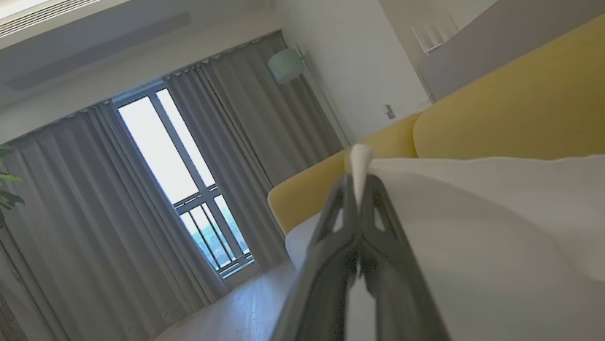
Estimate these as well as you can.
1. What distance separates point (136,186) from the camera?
approximately 3.43 m
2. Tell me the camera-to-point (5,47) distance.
approximately 2.57 m
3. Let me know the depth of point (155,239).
approximately 3.41 m
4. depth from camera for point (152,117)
approximately 3.62 m
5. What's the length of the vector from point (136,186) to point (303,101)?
approximately 1.72 m
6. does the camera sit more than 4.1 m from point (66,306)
no
